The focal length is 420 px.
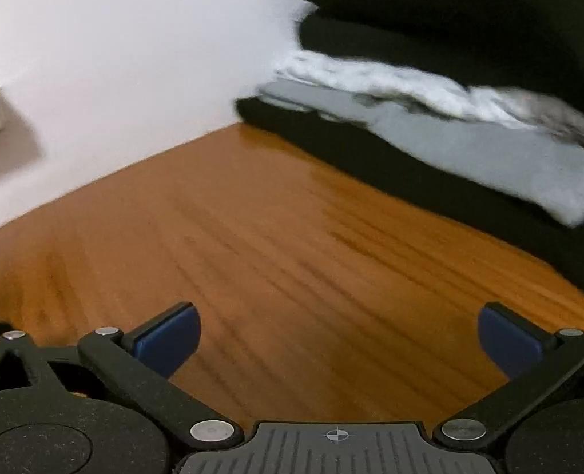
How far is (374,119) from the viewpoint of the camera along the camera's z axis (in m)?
0.321

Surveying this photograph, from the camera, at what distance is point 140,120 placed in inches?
14.82

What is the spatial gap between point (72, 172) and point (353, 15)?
0.283 metres

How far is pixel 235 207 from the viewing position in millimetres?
298

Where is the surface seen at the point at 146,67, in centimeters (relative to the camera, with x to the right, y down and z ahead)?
(-13.6, -15.1, 35.8)

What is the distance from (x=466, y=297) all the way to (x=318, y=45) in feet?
0.961

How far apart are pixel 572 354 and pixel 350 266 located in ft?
0.540

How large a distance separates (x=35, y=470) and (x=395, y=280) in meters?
0.196

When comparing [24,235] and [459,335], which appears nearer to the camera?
[459,335]

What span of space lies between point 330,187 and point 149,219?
133mm

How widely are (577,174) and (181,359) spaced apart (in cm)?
22.4

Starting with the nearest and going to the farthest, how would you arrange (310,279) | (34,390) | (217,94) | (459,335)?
(34,390) < (459,335) < (310,279) < (217,94)

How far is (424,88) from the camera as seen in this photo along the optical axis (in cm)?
29.8

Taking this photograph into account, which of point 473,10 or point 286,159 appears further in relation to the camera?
point 286,159

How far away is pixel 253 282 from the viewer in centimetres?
23.4

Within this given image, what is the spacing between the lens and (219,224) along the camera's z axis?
0.284m

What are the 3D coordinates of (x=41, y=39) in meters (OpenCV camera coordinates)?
(-0.215, -0.158, 0.291)

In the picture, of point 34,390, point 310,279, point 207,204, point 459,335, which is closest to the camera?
point 34,390

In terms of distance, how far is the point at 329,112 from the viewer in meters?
0.356

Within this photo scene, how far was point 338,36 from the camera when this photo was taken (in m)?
0.362

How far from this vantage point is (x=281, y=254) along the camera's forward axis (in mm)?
251

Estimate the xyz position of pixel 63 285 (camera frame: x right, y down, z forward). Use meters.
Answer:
(-0.147, 0.033, 0.251)
